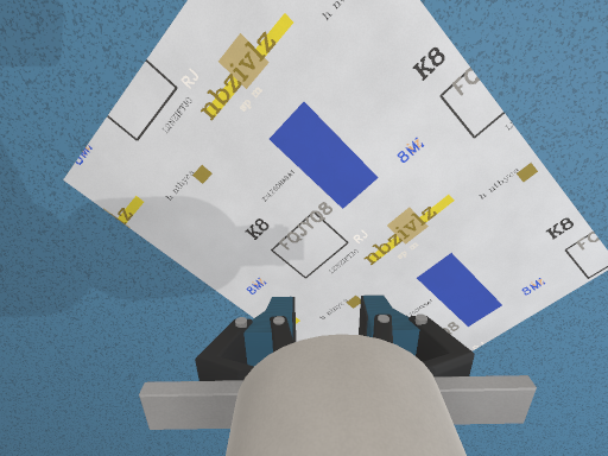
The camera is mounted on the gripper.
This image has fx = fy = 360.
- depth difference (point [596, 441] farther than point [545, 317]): 0.06 metres.
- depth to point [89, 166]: 0.22 metres.
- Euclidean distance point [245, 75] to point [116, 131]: 0.08 metres.
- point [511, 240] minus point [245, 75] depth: 0.04 metres.
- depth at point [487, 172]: 0.21 metres.
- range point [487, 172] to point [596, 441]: 0.30 metres.
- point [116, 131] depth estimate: 0.21 metres.
